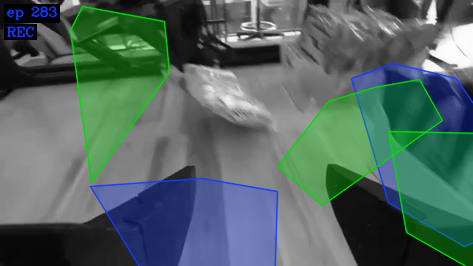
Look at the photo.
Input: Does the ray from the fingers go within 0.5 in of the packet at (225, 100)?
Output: Nope
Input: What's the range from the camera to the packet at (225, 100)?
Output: I'd estimate 10.5 in.
